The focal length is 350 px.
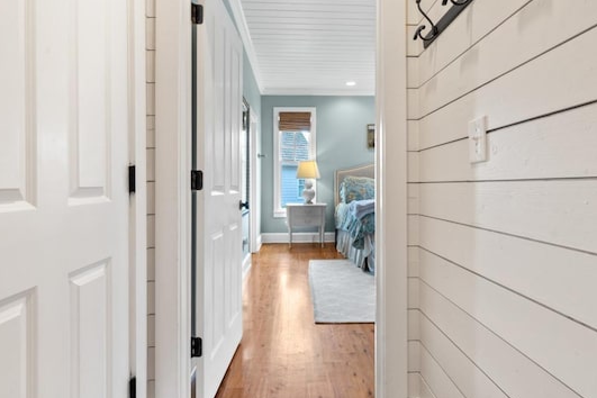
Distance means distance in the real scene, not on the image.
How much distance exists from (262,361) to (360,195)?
3.79 metres

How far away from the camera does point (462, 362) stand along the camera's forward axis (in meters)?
1.01

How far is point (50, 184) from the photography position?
2.74 feet

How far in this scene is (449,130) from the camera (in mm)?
1097

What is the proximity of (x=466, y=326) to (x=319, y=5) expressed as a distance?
2842mm

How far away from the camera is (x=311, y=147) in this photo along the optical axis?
19.7ft

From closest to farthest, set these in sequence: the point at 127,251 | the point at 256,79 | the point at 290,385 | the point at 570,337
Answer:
1. the point at 570,337
2. the point at 127,251
3. the point at 290,385
4. the point at 256,79

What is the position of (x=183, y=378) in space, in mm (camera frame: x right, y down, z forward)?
(-445, 700, 1366)

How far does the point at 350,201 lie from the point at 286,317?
9.99ft

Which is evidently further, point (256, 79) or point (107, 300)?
point (256, 79)

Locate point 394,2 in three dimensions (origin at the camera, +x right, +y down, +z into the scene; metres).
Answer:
(0.38, -0.77, 1.34)

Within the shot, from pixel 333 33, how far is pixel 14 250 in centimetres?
344

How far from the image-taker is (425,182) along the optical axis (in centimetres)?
129

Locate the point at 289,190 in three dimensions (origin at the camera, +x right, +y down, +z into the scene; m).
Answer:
(-0.15, -0.15, 6.05)

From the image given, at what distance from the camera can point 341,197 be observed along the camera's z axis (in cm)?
578

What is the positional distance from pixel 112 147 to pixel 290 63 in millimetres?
3779

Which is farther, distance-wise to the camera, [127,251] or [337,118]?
[337,118]

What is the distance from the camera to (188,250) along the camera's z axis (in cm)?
143

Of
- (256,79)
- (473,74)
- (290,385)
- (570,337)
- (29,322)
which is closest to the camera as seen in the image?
(570,337)

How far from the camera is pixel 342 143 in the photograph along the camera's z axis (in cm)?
599

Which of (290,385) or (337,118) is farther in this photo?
(337,118)

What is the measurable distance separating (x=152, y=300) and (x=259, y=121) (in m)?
4.60

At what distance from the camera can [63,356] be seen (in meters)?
0.87
